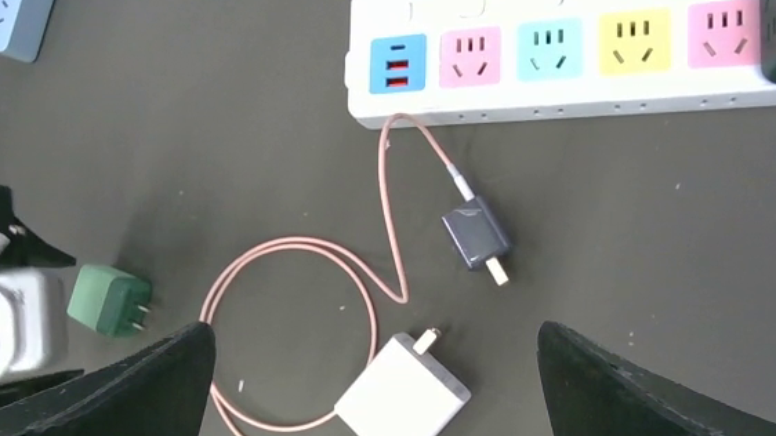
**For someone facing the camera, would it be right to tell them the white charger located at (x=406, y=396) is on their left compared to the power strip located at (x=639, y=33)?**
No

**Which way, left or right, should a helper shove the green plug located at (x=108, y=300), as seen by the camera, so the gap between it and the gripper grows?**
Left

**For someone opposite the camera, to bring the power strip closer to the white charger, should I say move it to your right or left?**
Right

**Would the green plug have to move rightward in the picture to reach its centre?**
Yes

